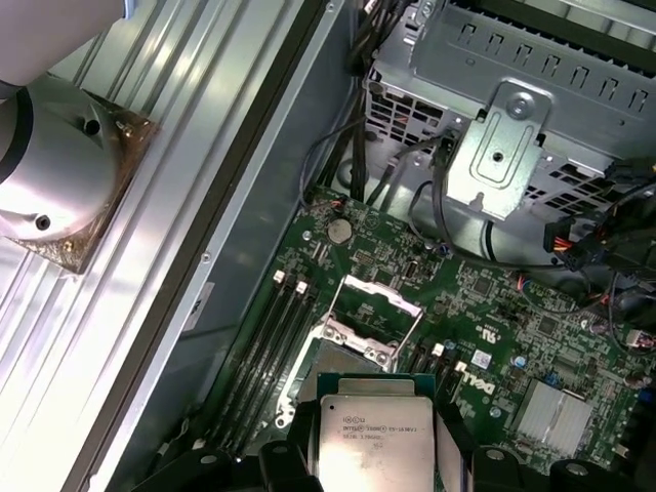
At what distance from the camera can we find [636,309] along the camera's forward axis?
31.4 centimetres

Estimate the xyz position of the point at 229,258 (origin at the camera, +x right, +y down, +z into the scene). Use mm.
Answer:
(-57, 3, 240)

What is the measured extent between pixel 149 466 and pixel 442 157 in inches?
11.48

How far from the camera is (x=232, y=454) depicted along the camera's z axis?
319 mm

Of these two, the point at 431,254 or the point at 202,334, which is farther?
the point at 431,254

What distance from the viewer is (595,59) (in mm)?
253

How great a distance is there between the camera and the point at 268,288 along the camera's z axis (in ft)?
1.109

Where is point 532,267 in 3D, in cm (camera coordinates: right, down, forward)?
(16.0, 1.0, 31.2)

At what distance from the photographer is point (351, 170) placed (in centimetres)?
35.8

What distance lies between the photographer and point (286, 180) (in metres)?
0.277

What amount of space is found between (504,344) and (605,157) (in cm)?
15.3

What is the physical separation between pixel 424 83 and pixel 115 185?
284mm

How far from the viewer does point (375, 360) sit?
1.053ft

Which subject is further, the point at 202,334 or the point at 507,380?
the point at 507,380

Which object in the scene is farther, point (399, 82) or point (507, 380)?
point (507, 380)

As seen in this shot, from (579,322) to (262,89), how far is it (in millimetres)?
292

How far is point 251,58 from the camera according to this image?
15.18 inches
